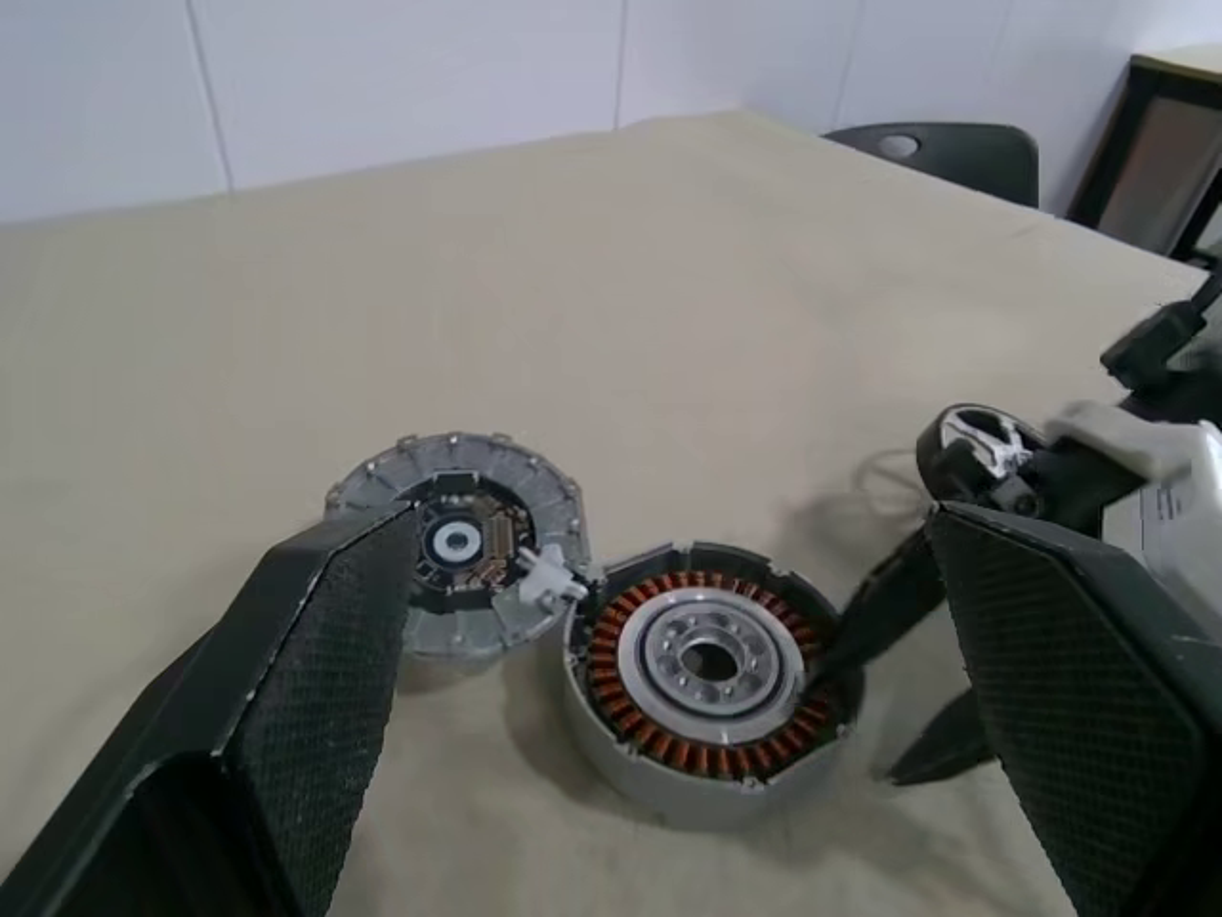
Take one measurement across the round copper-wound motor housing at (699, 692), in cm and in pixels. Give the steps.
Physical size ≈ 7.8 cm
Edge pixels: (632, 795), (779, 571)
Size in the image = sqrt((779 - 632)^2 + (795 - 571)^2) = 268 px
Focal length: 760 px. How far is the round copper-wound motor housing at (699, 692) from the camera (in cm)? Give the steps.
Distance = focal length * physical size / size in the image = 760 * 7.8 / 268 = 22.1 cm
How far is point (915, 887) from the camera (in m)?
0.195
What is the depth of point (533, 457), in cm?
22.8
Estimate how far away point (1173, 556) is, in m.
0.154
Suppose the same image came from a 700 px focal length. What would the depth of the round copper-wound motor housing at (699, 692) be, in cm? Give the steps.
Distance = focal length * physical size / size in the image = 700 * 7.8 / 268 = 20.4 cm
